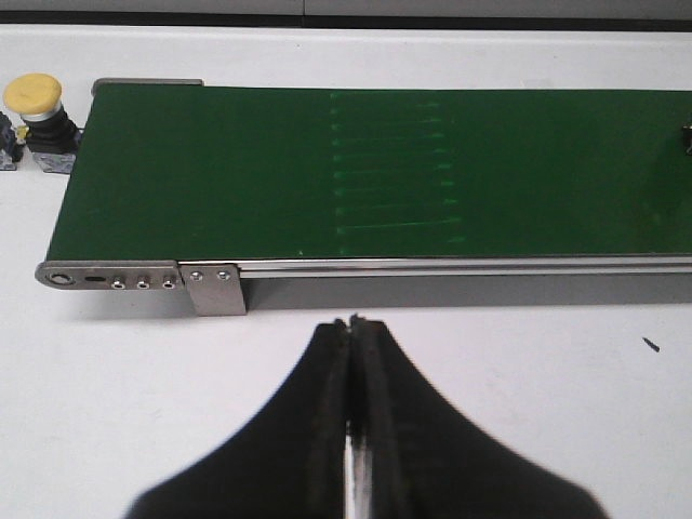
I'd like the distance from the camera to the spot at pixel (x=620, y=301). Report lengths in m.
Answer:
0.399 m
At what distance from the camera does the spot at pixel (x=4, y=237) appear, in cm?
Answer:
39.5 cm
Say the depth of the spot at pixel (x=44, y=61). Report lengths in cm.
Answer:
49.6 cm
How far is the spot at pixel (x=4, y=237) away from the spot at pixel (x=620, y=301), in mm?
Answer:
459 mm
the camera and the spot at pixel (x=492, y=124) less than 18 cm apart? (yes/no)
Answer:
No
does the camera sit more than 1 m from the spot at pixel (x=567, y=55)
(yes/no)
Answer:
No
